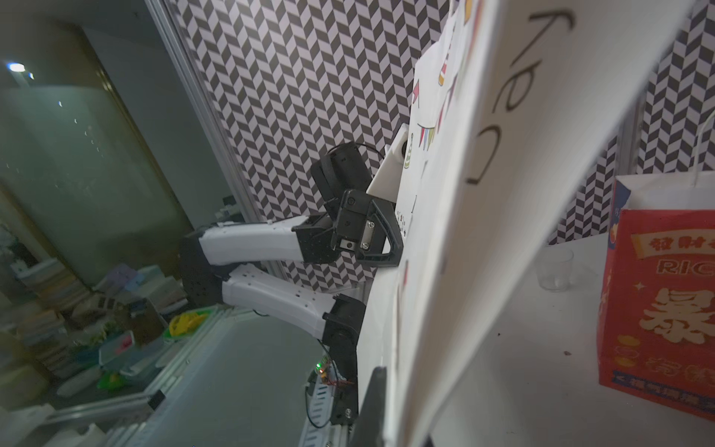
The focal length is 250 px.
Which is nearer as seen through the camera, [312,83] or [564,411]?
[564,411]

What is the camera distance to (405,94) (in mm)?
593

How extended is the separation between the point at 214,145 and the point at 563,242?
3.254 feet

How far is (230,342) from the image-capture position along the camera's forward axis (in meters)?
0.666

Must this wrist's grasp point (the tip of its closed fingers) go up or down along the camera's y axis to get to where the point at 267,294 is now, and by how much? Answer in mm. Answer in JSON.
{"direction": "down", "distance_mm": 45}

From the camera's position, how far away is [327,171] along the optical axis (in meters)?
0.318

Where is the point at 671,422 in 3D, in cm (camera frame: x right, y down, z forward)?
(37.2, 22.1, 31.2)

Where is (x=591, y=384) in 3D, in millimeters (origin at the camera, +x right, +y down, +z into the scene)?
(321, 209, 371)

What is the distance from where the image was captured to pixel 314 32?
0.548m

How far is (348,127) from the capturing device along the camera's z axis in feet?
2.038

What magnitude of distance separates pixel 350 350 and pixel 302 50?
596mm

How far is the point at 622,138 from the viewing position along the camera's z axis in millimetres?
606

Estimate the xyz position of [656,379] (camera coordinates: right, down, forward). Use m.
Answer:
(0.362, 0.175, 0.321)

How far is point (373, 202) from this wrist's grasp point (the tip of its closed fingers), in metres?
0.176

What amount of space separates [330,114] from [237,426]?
635 millimetres

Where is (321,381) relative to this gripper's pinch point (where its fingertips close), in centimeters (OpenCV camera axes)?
(-10.8, 21.3, 38.5)

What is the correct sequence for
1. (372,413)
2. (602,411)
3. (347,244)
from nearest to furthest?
(372,413)
(347,244)
(602,411)

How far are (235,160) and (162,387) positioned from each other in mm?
537

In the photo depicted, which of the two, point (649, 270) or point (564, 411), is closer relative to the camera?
point (649, 270)

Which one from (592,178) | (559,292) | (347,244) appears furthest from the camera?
(592,178)

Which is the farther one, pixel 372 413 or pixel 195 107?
pixel 195 107

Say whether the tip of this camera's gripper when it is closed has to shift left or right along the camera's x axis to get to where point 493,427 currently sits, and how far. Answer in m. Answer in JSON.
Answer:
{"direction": "right", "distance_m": 0.161}

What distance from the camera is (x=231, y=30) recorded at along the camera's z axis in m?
0.550

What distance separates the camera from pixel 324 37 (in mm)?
552

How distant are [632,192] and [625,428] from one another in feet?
0.920

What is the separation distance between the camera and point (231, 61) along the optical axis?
572 mm

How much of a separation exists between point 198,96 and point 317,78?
0.277 m
